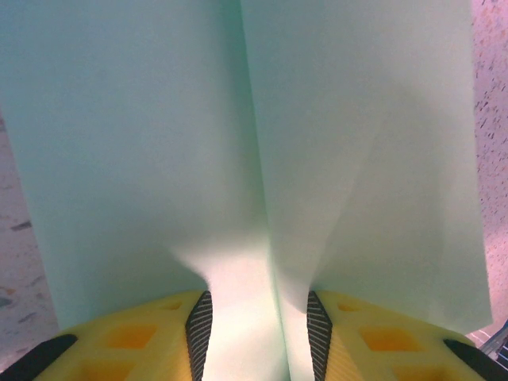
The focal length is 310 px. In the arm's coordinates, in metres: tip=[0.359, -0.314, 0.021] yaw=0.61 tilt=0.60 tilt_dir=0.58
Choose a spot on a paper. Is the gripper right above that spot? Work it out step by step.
Paper: at (143, 127)
Going straight down, the gripper lands at: (246, 290)
Offset right in the picture ≈ -0.022 m
Offset up in the picture ≈ 0.057 m
Picture right, in the arm's axes = (cos(yaw), sin(yaw)) = (cos(0.61), sin(0.61)) = (0.820, 0.573)
Picture up, in the arm's axes = (-sin(yaw), cos(yaw)) = (-0.573, 0.820)
Move = offset right × picture right + offset up × picture up = -0.022 × (0.820, 0.573) + 0.057 × (-0.573, 0.820) = (-0.051, 0.034) m
New position = tip + move = (0.359, -0.314) + (-0.051, 0.034) = (0.308, -0.280) m
Length of the move = √((-0.051)² + 0.034²) = 0.061 m
Lined up (within 0.02 m)? 0.061 ≥ 0.02, so no
